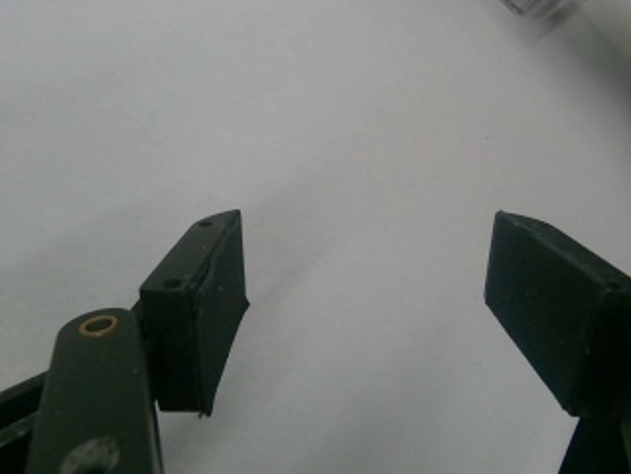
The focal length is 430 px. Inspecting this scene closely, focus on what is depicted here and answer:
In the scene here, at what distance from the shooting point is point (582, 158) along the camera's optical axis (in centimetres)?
26.6

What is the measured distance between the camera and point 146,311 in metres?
0.073

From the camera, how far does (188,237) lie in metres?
0.091

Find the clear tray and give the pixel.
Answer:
(539, 10)

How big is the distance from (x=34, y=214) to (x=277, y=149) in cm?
9.2

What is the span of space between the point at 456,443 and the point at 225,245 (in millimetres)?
126

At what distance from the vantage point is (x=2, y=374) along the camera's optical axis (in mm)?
119

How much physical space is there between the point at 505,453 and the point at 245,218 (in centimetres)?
13.8

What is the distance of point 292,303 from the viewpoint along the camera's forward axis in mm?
159

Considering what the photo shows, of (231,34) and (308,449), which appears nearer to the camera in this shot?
(308,449)

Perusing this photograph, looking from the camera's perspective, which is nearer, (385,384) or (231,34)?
(385,384)

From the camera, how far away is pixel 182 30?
7.46 inches

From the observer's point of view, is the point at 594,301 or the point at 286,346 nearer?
the point at 594,301

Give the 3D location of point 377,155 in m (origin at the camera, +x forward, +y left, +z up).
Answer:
(0.203, -0.030, 0.039)

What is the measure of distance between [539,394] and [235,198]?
154 millimetres

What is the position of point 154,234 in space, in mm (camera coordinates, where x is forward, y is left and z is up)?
(150, 56, 1)

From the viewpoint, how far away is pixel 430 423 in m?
0.160

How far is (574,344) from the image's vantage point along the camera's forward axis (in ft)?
0.255
